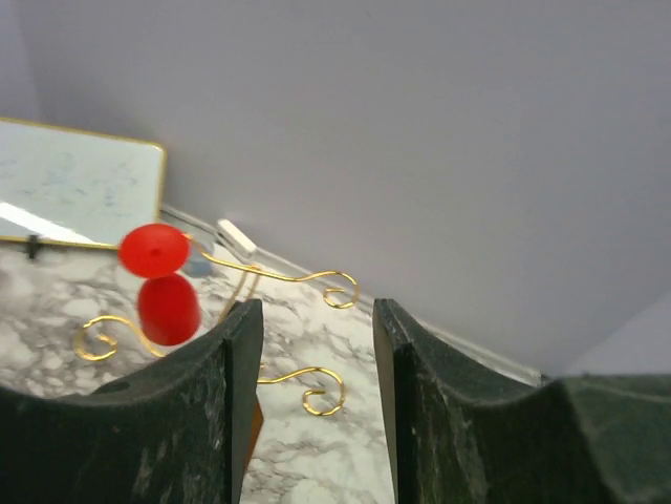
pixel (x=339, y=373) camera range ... 73.1 cm
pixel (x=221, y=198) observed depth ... 83.0 cm
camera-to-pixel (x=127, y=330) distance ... 66.4 cm
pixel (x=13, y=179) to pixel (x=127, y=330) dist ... 32.9 cm
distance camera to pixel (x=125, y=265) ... 43.6 cm
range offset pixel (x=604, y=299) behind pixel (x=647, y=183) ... 14.6 cm
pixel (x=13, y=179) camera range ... 69.3 cm
